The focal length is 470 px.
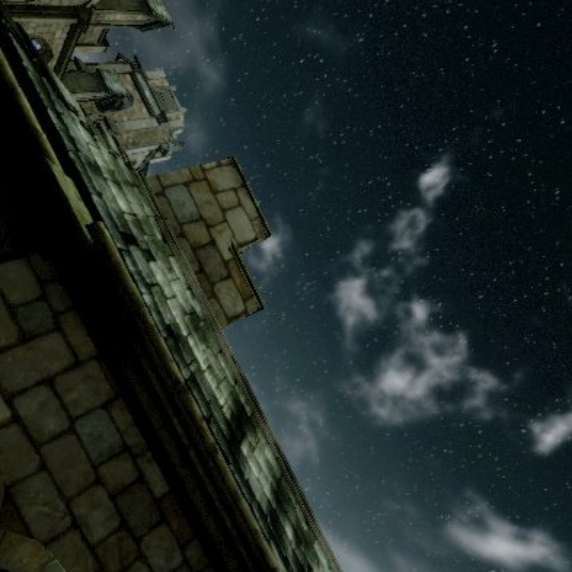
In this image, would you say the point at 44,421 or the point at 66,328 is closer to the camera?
the point at 44,421

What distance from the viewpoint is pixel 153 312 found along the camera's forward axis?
4.06 metres

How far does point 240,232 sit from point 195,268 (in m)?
1.08

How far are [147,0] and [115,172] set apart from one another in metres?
23.4

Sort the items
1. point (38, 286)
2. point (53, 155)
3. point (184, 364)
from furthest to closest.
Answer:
1. point (184, 364)
2. point (53, 155)
3. point (38, 286)

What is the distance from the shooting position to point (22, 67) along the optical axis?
14.2 ft

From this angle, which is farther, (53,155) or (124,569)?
(53,155)

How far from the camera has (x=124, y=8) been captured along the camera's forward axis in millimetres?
23205

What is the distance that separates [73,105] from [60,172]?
1.50 metres

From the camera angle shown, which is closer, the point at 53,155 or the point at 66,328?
the point at 66,328

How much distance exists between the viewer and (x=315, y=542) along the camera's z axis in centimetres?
565

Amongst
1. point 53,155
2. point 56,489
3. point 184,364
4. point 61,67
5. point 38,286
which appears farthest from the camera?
point 61,67

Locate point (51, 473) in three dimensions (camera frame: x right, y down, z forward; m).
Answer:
(-1.66, 1.32, 2.99)

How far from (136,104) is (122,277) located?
34427 mm

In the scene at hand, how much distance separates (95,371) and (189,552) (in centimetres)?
164

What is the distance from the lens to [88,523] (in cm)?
304

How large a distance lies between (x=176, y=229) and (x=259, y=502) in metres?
3.66

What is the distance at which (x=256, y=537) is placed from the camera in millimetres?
3616

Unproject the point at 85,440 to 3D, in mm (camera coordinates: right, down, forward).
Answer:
(-1501, 1145, 3216)

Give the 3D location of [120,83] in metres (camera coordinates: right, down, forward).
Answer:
(-10.43, -12.36, 29.68)

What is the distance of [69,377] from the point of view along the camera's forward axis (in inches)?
129

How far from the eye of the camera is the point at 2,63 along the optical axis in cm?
363

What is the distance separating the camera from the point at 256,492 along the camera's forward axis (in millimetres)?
4502
